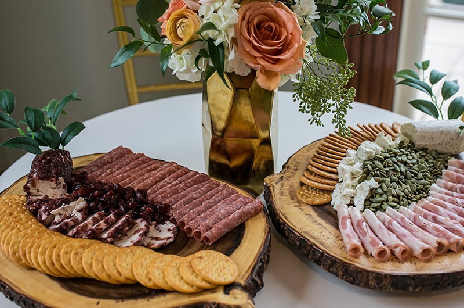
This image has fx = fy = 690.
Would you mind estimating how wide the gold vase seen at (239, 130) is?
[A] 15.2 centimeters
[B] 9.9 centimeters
B
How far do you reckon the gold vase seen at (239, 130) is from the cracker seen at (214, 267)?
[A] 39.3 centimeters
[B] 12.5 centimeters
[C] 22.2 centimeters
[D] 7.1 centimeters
C
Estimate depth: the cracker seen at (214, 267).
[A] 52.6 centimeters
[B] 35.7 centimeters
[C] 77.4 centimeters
C
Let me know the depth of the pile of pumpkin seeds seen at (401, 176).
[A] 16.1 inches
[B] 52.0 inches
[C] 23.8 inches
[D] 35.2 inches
D
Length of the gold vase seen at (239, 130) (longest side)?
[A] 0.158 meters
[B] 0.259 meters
A
